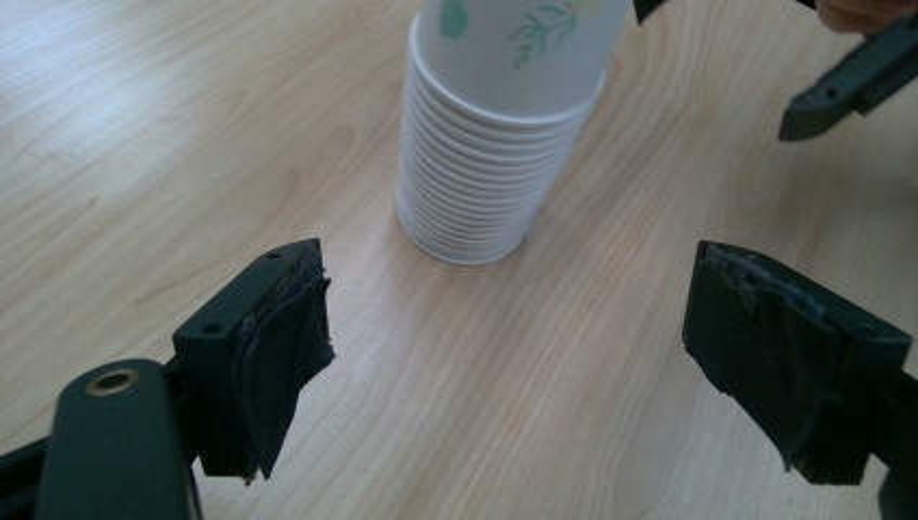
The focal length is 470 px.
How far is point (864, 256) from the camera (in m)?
0.284
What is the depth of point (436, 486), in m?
0.189
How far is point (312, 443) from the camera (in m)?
0.190
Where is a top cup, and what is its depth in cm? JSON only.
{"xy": [512, 53], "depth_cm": 13.5}
